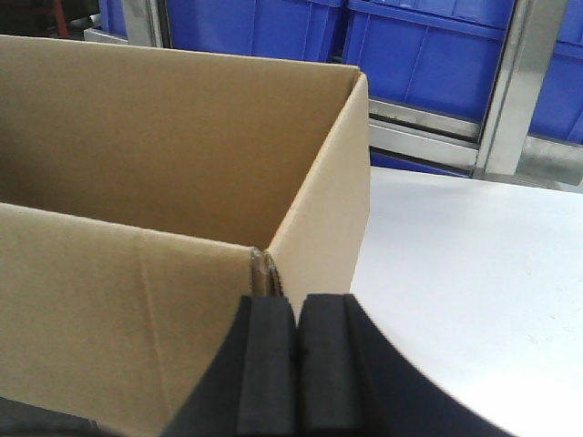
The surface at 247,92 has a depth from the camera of 39 cm.
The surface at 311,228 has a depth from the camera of 19 cm.
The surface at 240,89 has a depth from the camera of 39 cm.
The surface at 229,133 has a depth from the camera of 42 cm.
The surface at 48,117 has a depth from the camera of 45 cm.
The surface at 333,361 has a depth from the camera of 8 cm.
